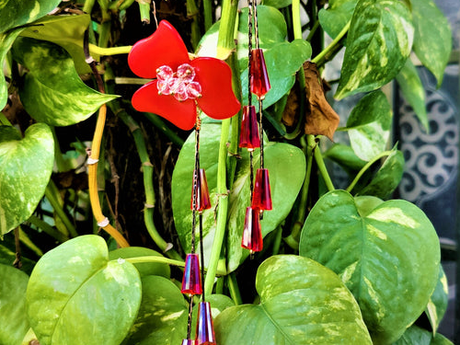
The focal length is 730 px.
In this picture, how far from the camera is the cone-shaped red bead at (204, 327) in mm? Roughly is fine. 214 mm
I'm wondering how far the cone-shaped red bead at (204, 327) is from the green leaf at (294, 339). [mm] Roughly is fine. 28 mm
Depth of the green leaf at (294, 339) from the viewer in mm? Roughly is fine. 218 mm
